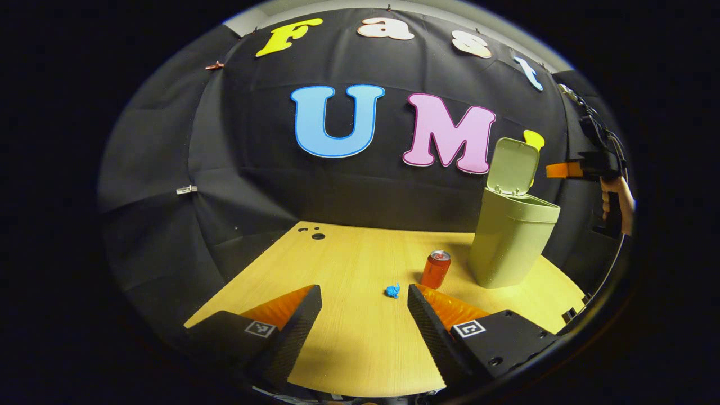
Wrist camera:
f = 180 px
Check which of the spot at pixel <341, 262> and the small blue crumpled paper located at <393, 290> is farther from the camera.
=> the spot at pixel <341, 262>
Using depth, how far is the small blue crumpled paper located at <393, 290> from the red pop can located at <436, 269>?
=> 4.7 inches
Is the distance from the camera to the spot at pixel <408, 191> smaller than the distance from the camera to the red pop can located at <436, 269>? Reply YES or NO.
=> NO
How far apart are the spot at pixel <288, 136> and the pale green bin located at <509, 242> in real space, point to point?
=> 30.4 inches
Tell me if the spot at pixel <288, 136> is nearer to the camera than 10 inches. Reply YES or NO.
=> NO
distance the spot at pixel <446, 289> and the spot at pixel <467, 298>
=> 2.6 inches
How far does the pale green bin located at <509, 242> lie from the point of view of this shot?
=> 12.1 inches
